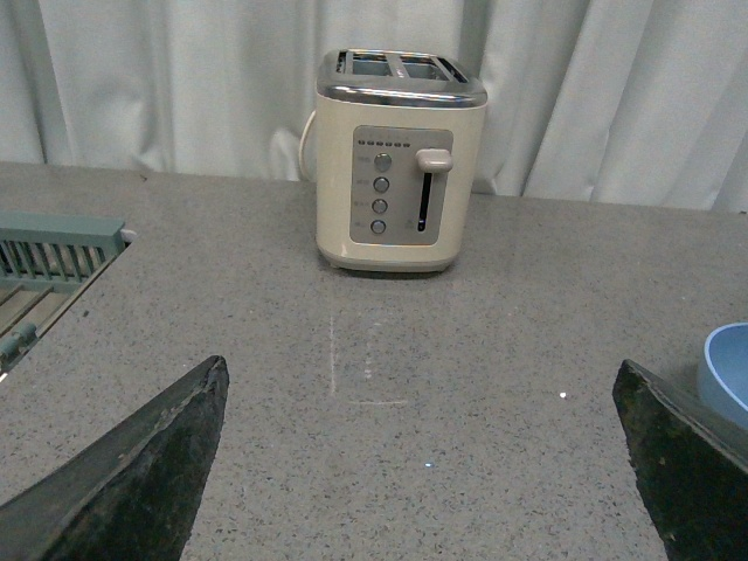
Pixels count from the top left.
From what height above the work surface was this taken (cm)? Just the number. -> 25.8
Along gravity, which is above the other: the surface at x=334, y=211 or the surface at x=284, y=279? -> surface at x=334, y=211
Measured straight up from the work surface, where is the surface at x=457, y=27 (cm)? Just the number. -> 22.3
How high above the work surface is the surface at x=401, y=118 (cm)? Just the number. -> 16.7
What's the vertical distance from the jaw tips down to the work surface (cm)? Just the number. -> 18.8
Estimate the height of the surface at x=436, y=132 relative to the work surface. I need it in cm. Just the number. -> 15.6
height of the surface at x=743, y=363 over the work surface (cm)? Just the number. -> 2.3
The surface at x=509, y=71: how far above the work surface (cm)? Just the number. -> 17.9
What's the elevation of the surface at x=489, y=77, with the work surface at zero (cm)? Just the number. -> 17.0
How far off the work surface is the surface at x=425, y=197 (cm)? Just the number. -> 9.8
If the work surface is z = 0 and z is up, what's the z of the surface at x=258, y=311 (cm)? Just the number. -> 0.0
